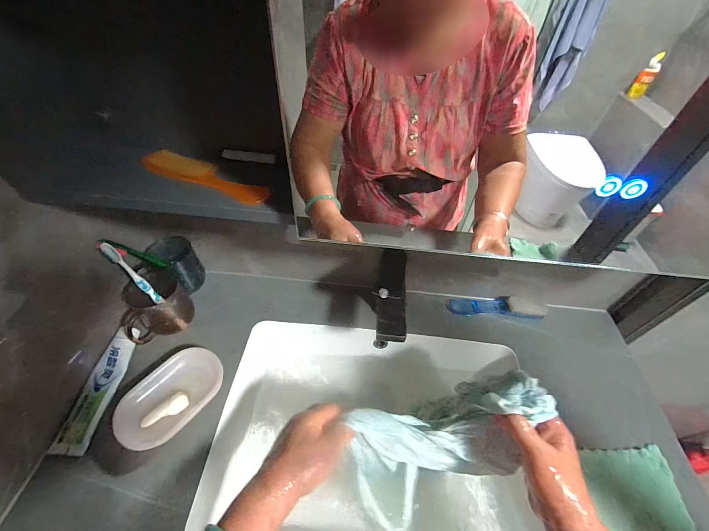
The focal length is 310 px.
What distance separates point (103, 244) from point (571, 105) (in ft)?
7.96

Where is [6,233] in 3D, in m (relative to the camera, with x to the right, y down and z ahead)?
(-0.431, -0.040, 0.382)

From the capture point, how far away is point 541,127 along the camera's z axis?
2011mm

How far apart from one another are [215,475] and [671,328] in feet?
5.36

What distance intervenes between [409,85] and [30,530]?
2.972ft

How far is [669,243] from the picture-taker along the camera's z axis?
64.52 inches

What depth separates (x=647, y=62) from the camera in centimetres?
160.5

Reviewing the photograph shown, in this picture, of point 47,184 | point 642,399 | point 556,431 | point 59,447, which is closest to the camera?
point 556,431

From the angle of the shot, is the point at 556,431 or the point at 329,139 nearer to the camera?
the point at 556,431

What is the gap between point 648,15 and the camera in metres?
1.51

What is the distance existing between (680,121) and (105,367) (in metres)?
1.10

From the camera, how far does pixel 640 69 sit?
1.64m

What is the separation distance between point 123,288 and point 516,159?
0.83 meters

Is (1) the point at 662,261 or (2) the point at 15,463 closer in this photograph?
(2) the point at 15,463

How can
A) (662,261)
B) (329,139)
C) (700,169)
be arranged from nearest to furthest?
(329,139) → (700,169) → (662,261)

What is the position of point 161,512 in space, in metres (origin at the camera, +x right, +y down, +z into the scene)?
(-0.259, 0.331, 0.413)

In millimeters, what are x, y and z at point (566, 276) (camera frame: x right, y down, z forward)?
(423, 21, 616)

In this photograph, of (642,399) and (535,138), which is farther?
(535,138)

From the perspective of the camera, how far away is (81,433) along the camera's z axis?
467mm

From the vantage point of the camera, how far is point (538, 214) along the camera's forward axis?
2.08 metres

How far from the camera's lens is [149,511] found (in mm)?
414

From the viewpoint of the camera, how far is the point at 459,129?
0.64 m

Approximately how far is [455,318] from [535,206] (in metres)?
1.83
